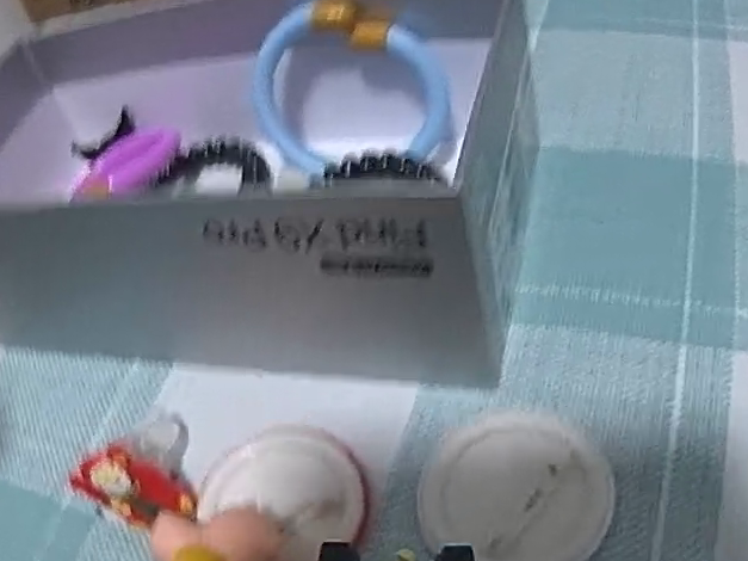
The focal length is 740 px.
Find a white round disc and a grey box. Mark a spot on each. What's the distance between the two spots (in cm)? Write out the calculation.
White round disc: pixel (521, 487), depth ~ 15.4 cm
Grey box: pixel (350, 277), depth ~ 14.9 cm
Offset across the image ~ 5.7 cm
Depth offset = 15.4 - 14.9 = 0.5 cm
Straight-line distance = sqrt(offset across the image**2 + depth offset**2) = sqrt(5.7**2 + 0.5**2) = 5.7 cm
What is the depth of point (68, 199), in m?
0.15
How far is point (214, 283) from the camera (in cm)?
16.1
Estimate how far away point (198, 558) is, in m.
0.13
